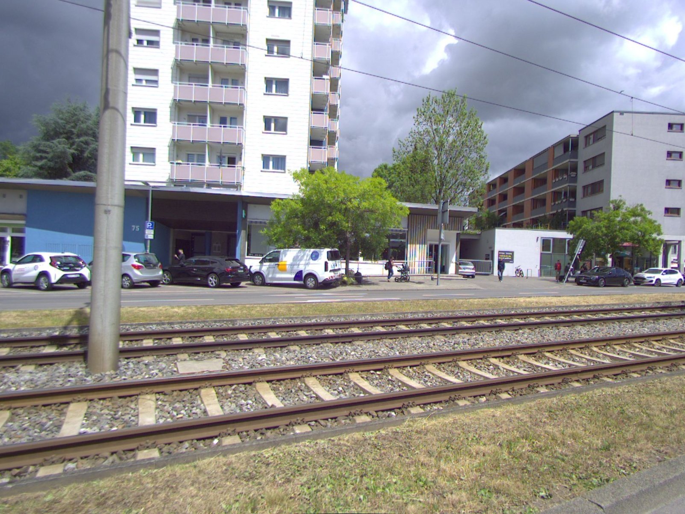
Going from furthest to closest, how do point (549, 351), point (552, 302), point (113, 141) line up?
point (552, 302), point (549, 351), point (113, 141)

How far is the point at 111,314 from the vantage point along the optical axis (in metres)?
5.66

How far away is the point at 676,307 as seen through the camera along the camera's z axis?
1557cm

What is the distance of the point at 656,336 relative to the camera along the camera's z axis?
30.3 feet

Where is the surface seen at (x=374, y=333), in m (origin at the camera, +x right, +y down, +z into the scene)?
(0.66, 1.50, 8.56)

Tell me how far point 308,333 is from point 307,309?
117 inches

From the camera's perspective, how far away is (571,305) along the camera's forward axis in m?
14.5

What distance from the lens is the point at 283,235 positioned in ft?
75.4

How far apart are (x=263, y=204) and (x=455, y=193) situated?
80.1 ft

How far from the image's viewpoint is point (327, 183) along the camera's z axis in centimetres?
1969

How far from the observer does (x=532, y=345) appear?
7685mm

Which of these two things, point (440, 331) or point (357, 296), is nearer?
point (440, 331)

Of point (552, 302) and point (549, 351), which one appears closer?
point (549, 351)

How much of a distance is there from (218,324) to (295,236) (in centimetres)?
1681

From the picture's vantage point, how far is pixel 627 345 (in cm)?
834

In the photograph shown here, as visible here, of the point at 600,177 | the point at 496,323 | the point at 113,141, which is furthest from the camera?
the point at 600,177

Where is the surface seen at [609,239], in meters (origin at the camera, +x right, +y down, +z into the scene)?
(21.60, -1.36, 33.70)

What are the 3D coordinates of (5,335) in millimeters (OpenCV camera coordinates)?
(-5736, 1289, 7314)

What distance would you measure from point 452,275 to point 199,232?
20.3 meters

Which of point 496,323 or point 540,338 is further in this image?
point 496,323

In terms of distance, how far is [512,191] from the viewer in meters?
66.8

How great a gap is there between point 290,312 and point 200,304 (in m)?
2.55

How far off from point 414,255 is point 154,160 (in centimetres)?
1993
